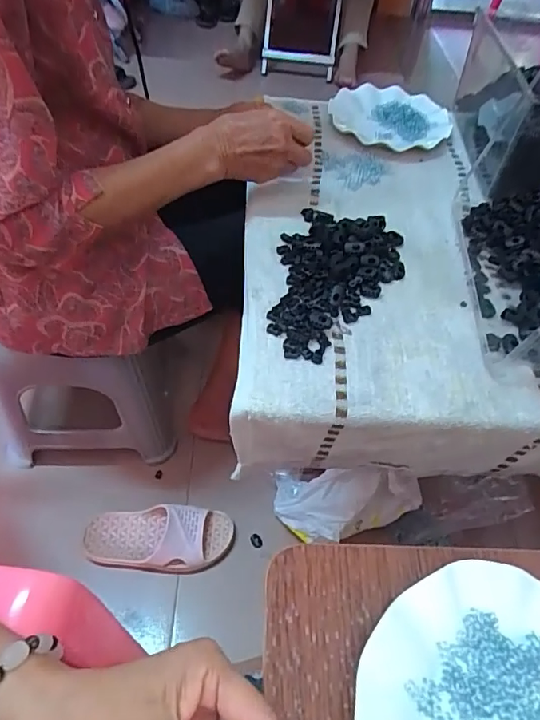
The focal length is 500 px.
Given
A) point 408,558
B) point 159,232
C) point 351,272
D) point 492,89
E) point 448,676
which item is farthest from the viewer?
point 492,89

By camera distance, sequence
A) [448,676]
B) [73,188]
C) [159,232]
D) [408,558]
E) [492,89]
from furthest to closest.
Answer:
[492,89] > [159,232] > [73,188] > [408,558] > [448,676]

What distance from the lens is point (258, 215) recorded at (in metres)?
0.59

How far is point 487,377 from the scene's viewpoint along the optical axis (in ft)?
1.57

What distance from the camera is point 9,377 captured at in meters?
0.74

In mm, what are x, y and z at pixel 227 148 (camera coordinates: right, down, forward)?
(-46, -227, 535)

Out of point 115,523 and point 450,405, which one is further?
point 115,523

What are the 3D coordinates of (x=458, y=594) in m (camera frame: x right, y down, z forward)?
(0.120, 0.149, 0.316)

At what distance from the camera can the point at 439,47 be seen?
1.90 metres

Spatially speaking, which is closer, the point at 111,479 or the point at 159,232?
the point at 159,232

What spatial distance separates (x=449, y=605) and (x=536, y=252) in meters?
0.40

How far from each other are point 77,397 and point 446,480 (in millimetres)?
672

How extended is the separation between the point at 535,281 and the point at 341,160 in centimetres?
29.3

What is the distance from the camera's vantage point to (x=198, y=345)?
3.394ft

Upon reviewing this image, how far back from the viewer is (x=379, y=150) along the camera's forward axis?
0.69 meters

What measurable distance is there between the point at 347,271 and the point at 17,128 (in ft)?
1.08

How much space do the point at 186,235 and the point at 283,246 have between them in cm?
19.0

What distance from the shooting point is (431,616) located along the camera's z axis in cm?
31.1

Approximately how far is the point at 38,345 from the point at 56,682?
1.463 feet

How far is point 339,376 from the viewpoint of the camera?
0.47 metres

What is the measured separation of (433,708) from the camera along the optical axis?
11.37 inches

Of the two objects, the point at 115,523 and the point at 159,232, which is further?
the point at 115,523

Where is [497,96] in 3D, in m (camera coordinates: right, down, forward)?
(0.340, -0.395, 0.745)
